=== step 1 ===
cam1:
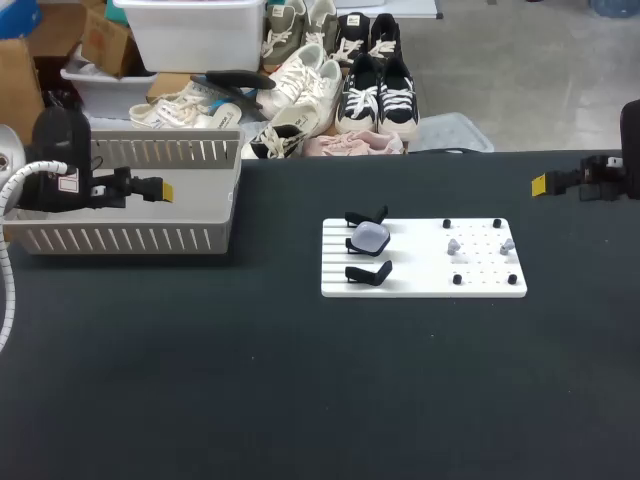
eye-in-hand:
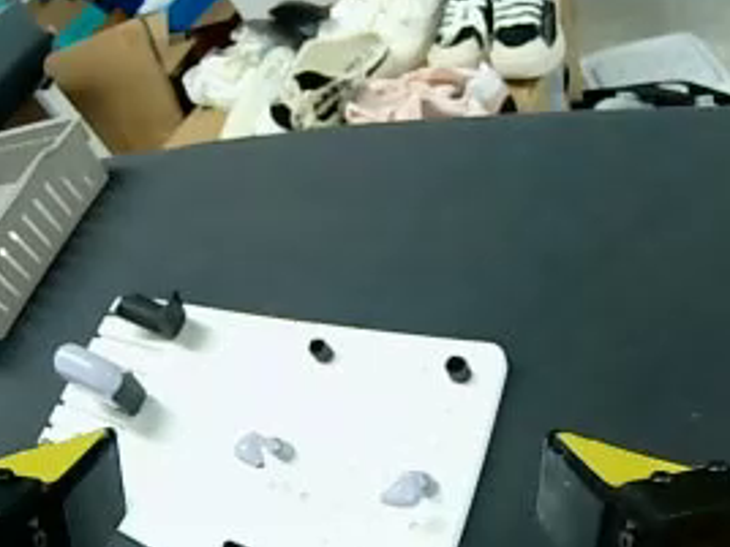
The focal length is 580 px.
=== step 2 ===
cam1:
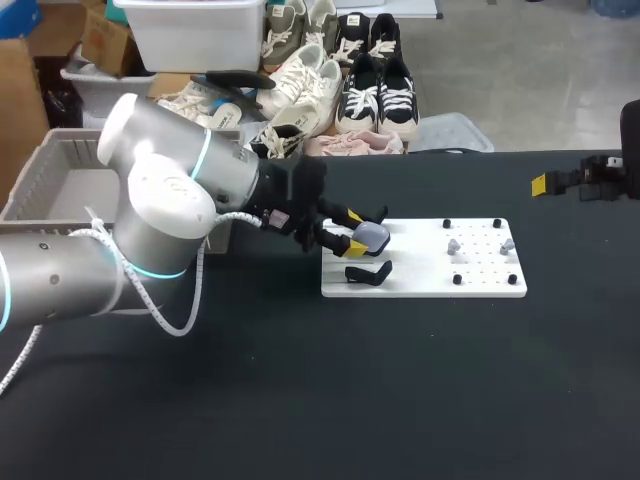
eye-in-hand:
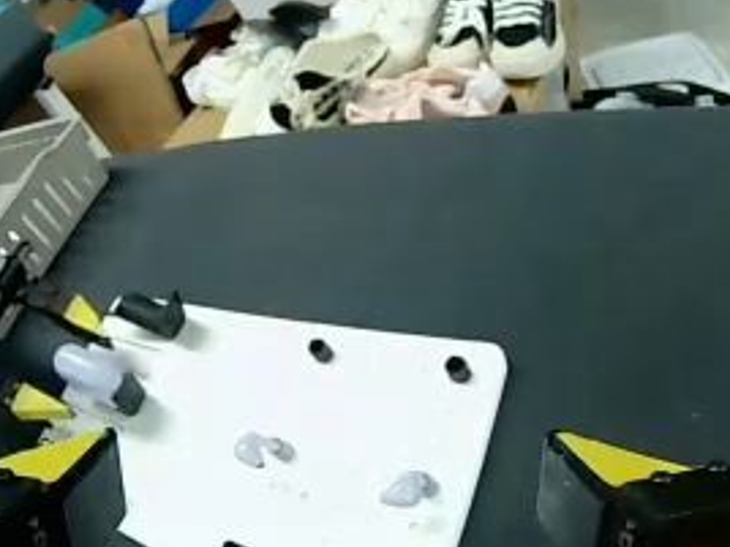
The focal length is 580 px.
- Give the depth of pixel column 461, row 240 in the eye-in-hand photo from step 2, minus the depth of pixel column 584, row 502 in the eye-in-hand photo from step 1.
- 26.2 centimeters
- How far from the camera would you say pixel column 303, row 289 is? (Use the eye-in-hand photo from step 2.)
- 36.9 centimeters
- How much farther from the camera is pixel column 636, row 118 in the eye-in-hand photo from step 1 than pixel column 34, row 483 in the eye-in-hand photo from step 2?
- 27.9 centimeters
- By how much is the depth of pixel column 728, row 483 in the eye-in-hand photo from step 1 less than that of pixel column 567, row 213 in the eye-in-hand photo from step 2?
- 25.7 centimeters
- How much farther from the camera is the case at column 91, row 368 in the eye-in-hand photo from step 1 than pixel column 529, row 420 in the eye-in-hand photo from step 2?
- 5.6 centimeters
